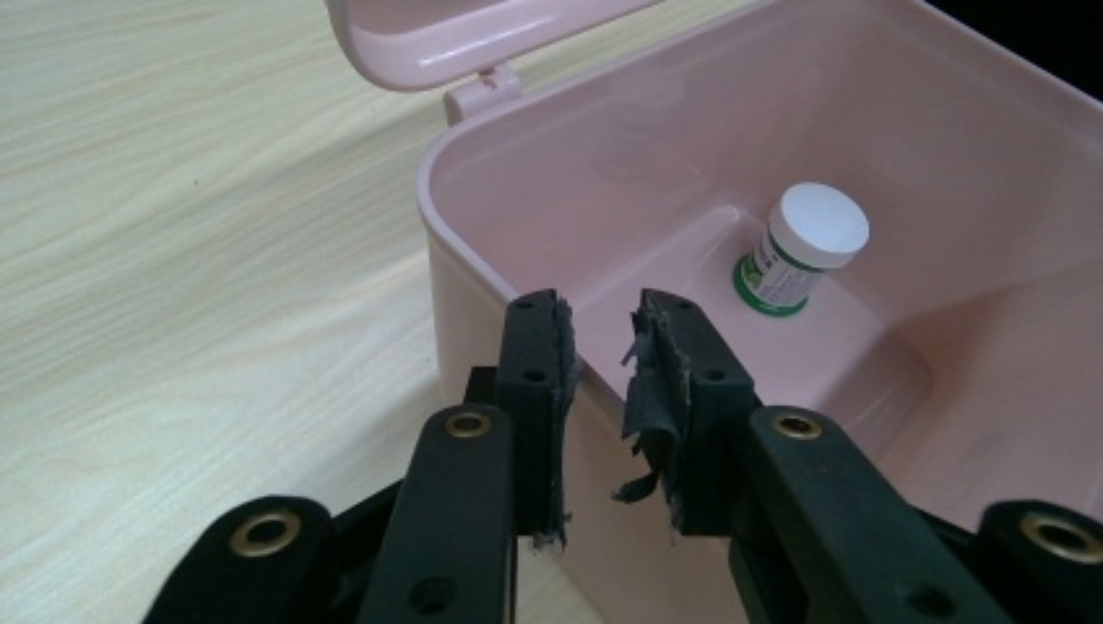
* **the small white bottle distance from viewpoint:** 240 mm.
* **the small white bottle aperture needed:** 32 mm.
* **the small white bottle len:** 65 mm.
